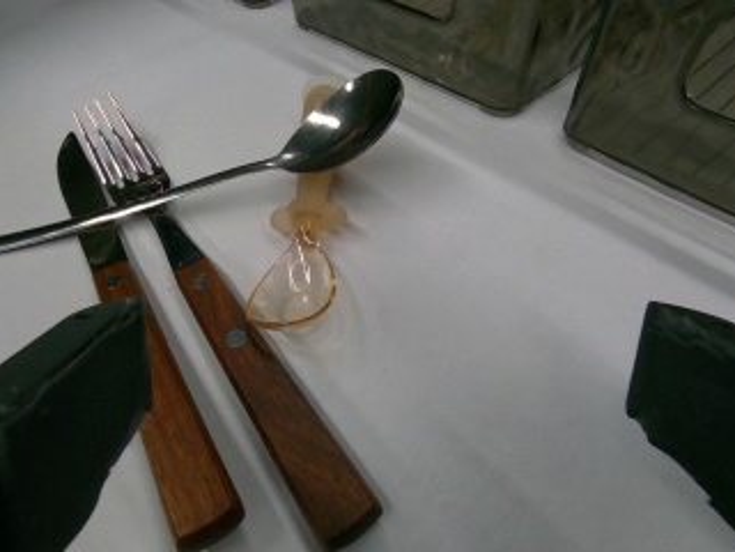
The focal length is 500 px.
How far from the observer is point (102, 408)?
67mm

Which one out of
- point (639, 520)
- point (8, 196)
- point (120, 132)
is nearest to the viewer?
point (639, 520)

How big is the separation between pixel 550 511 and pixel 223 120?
0.651ft

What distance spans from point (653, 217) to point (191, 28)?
0.866 feet

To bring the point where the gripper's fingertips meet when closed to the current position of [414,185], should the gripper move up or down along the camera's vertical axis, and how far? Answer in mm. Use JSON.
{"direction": "up", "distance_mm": 41}

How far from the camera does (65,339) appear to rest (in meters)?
0.067

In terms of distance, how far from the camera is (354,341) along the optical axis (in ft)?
0.493

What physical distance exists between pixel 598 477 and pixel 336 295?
0.087 m

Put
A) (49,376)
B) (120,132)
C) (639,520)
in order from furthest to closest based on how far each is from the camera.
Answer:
(120,132), (639,520), (49,376)

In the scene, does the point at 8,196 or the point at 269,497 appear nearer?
the point at 269,497

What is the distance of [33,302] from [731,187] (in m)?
0.238

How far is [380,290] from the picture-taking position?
0.162 m

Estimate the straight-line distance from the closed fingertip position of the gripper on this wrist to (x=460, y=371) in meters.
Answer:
0.044

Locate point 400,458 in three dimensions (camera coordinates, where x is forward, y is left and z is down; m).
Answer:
(0.128, -0.008, 0.047)

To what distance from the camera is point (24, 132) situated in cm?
23.1

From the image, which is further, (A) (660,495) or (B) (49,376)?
(A) (660,495)

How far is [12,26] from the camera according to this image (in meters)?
0.309

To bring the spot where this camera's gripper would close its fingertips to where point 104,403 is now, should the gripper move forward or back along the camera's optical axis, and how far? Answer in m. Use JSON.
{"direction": "back", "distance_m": 0.045}

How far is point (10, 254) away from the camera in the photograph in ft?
0.588

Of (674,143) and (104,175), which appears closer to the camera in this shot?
(674,143)

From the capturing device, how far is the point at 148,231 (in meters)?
0.183

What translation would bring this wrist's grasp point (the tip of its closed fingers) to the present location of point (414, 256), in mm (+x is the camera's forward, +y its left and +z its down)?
(58, -14, -13)

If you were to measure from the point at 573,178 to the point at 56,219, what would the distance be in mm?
201

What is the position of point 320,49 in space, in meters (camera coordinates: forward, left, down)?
(0.263, 0.025, -0.120)

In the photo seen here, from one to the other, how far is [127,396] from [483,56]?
7.51 inches

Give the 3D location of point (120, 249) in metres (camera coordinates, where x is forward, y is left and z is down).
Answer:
(0.172, 0.088, -0.009)

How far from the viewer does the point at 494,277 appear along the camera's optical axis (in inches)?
6.43
